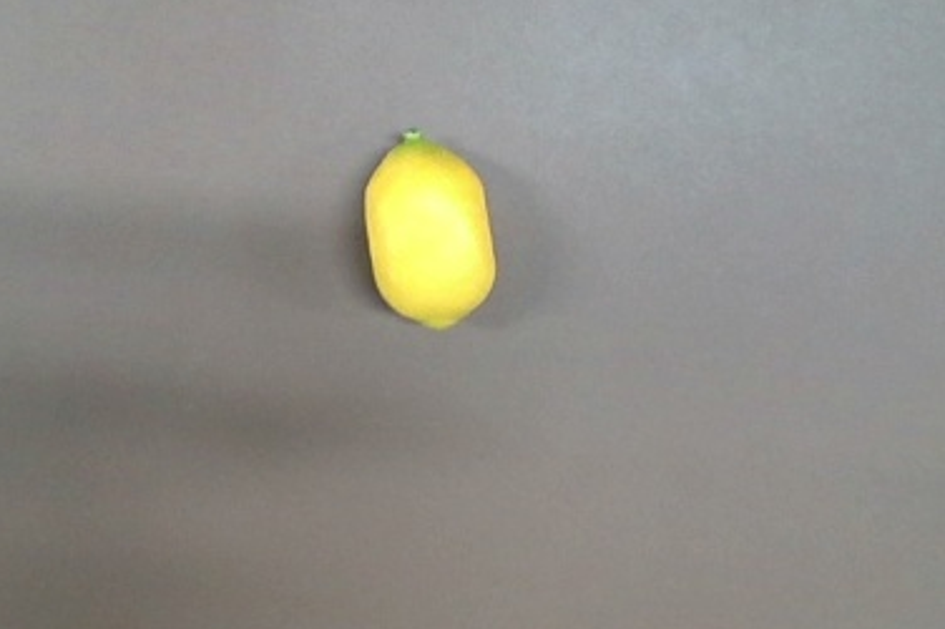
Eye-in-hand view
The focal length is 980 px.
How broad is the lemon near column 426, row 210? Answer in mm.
The lemon near column 426, row 210: about 56 millimetres.
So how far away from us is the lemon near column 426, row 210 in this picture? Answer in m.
0.433 metres from the camera.
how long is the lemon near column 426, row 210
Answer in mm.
I'd say 93 millimetres.
